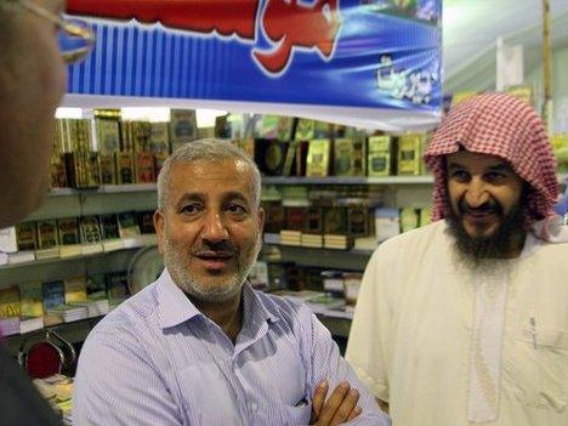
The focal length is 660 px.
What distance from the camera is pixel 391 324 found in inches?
83.7

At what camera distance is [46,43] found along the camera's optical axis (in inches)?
21.4

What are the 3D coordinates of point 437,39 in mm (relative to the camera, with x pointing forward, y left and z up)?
(3296, -771, 872)

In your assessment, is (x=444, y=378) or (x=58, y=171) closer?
(x=444, y=378)

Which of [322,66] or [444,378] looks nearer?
[444,378]

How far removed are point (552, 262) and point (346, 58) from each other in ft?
4.05

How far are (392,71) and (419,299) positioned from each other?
1280 millimetres

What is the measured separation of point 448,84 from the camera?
30.6 feet

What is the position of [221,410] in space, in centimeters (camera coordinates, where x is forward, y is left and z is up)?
(142, 14, -43)

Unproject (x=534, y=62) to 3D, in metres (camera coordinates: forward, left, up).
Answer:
(9.11, -3.48, 2.09)

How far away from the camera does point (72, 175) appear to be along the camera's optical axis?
167 inches

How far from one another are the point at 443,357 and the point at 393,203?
11.0 feet

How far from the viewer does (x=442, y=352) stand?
78.2 inches

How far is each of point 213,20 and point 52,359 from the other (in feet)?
6.84

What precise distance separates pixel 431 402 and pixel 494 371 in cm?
22

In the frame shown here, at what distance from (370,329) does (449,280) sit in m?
0.31

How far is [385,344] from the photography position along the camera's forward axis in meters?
2.14

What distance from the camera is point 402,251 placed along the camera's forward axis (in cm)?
217

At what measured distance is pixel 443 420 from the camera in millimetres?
1961

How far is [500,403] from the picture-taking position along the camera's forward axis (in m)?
1.89

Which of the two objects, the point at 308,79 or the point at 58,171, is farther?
the point at 58,171

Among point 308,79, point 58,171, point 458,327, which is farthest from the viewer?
point 58,171

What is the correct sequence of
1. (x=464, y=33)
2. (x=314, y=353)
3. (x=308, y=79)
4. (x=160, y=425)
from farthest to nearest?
(x=464, y=33)
(x=308, y=79)
(x=314, y=353)
(x=160, y=425)
